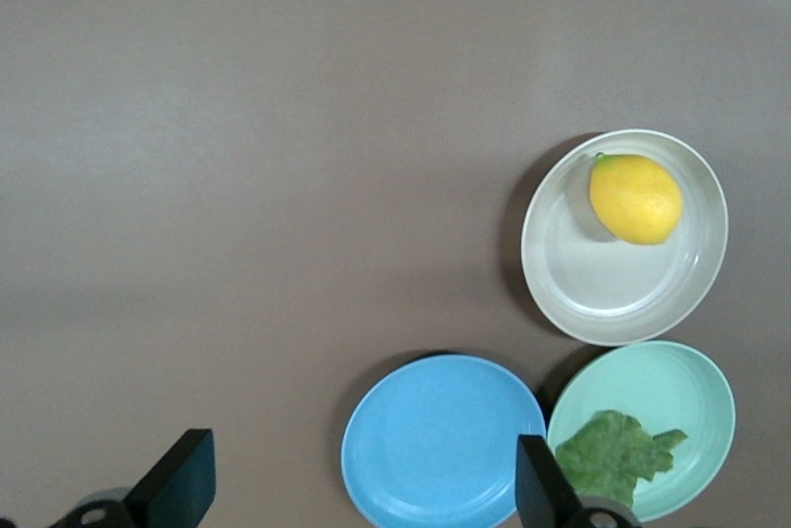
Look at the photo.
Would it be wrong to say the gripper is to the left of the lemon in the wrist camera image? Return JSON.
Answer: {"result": "no"}
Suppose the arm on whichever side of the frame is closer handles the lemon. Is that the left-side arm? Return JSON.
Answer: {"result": "no"}
